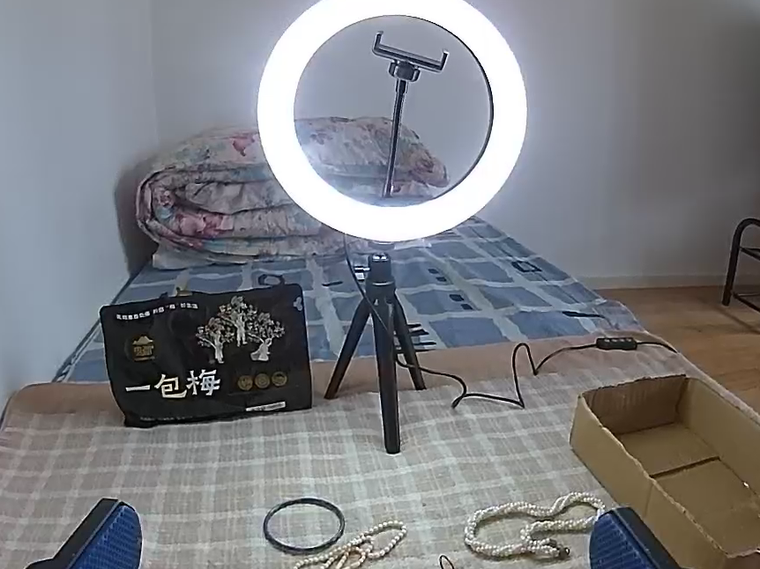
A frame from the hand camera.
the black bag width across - 14.4 cm
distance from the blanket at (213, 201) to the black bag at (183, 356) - 70.7 cm
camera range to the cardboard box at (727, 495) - 43.8 cm
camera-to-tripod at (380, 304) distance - 57.0 cm
